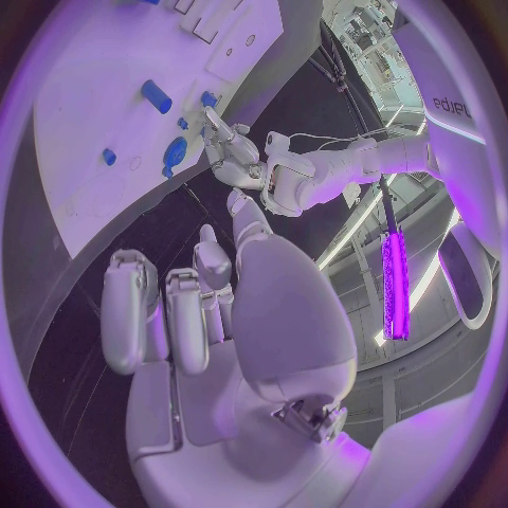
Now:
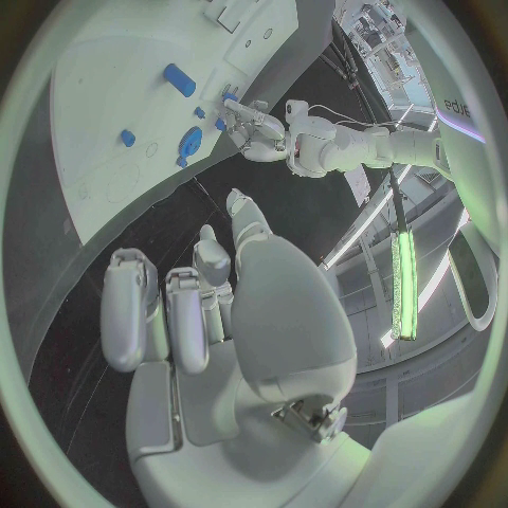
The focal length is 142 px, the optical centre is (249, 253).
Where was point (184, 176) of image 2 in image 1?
[172, 184]
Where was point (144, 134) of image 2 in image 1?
[126, 151]
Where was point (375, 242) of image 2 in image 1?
[366, 242]
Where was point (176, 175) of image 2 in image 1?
[162, 184]
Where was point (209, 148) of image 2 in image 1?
[195, 156]
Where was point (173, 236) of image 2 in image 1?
[163, 243]
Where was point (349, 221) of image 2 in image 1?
[341, 222]
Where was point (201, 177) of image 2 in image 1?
[191, 183]
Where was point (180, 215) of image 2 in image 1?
[170, 222]
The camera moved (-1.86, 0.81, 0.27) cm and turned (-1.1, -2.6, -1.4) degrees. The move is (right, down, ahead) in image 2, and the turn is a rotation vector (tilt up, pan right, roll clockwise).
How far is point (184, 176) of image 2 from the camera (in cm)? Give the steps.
In image 1: (172, 184)
Lens distortion: too large to triangulate
Depth by eye ≈ 37.1 cm
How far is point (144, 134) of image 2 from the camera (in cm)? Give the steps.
In image 1: (126, 151)
Lens distortion: too large to triangulate
Depth by eye ≈ 13.9 cm
